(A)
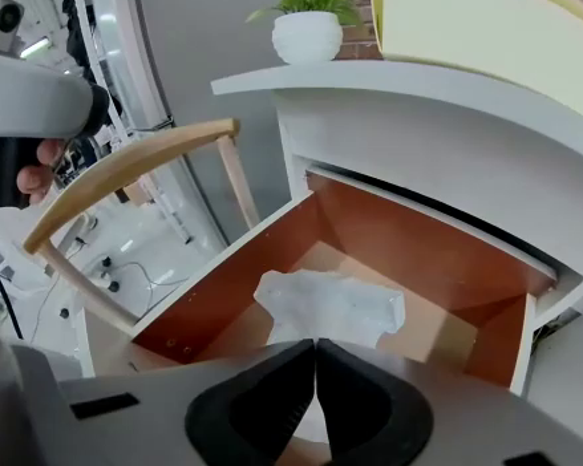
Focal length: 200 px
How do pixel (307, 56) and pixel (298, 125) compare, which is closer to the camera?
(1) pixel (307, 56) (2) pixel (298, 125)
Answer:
1
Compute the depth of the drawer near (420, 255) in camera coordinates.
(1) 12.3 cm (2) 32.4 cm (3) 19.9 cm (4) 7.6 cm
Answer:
3
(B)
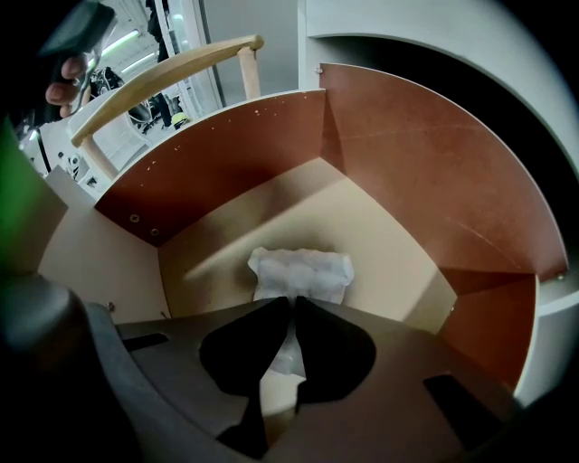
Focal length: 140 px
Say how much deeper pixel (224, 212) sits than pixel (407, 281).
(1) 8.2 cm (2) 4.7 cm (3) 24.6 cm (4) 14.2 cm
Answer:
2
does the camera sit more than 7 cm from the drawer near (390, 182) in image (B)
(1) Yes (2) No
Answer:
1
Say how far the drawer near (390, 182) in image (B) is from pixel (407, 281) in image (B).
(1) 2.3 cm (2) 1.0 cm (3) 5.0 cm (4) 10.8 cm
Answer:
4
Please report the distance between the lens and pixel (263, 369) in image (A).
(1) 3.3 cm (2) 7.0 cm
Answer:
2
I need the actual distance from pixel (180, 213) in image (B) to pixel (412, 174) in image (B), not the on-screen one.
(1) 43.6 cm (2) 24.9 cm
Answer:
2
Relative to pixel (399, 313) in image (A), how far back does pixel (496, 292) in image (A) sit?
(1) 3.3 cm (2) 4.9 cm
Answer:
1
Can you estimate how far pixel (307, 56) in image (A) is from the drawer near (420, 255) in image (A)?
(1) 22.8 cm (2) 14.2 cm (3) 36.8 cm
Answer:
1
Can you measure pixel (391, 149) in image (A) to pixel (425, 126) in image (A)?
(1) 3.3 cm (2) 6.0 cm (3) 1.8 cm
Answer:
1
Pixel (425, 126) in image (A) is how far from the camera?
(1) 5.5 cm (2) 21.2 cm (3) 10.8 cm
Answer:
3
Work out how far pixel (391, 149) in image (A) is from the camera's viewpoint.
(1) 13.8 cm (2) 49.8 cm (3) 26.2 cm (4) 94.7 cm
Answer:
1
